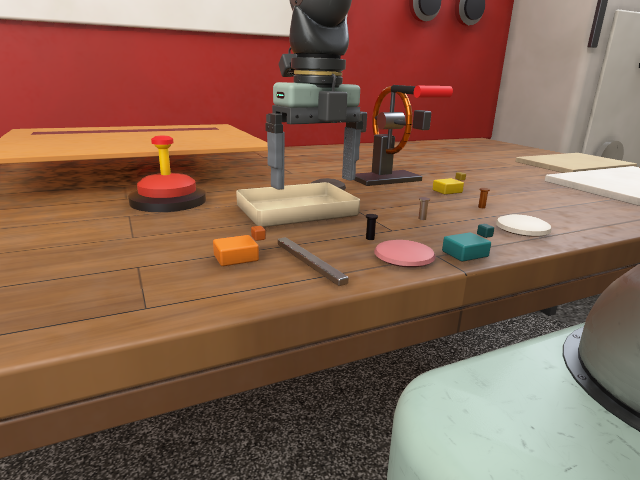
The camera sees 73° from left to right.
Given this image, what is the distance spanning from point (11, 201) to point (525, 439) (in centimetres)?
104.7

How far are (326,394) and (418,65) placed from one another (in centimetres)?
149.4

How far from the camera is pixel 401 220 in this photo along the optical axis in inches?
34.59

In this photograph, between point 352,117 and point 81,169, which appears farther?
point 81,169

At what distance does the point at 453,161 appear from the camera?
1.50m

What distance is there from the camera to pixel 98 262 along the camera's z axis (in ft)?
2.14

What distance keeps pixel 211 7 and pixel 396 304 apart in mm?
1403

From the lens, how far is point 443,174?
129.9 centimetres

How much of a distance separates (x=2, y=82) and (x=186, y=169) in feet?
2.31

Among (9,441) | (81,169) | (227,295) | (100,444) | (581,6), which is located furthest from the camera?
(581,6)

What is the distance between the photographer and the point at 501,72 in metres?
2.22

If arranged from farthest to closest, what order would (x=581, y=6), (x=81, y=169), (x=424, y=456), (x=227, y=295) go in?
1. (x=581, y=6)
2. (x=81, y=169)
3. (x=227, y=295)
4. (x=424, y=456)

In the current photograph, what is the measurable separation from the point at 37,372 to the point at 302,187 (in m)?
0.66

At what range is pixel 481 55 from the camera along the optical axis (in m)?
2.13

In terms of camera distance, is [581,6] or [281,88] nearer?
[281,88]

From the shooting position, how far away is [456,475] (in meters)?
0.24

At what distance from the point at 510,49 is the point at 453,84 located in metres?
0.35

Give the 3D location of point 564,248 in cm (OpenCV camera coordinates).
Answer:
(42.5, 1.5, 75.7)

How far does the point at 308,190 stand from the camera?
100.3 cm

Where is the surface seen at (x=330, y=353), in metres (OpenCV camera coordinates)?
(0.014, 0.153, 0.587)

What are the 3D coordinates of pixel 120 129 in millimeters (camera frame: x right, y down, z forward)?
(-591, -327, 1289)

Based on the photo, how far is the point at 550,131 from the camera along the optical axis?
2018mm

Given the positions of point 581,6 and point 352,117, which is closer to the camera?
point 352,117
